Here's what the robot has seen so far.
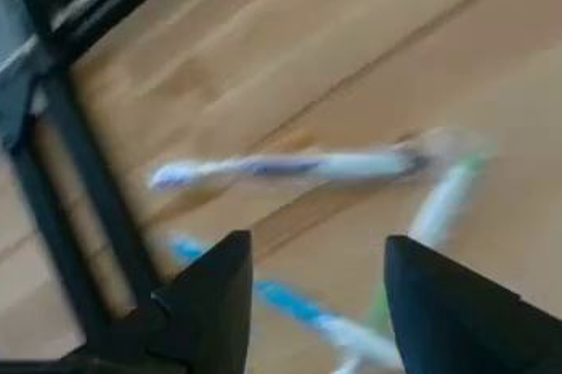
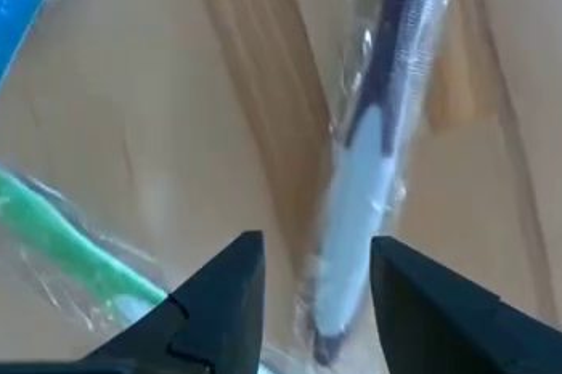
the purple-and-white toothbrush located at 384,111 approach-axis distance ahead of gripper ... 2.9 centimetres.
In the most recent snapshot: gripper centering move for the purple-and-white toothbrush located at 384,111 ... Right: 1.8 centimetres, then up: 2.4 centimetres.
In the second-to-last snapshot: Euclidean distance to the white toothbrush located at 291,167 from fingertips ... 22.8 centimetres.
